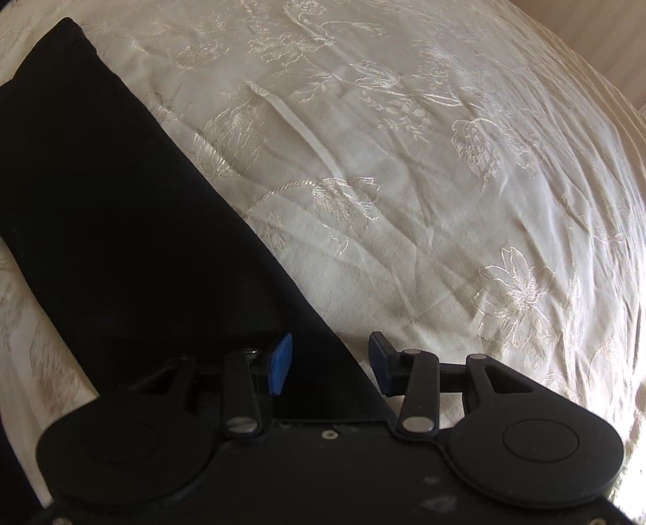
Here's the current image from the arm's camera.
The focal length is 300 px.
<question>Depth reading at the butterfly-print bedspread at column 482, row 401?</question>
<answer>I can't tell, because I don't see any butterfly-print bedspread.</answer>
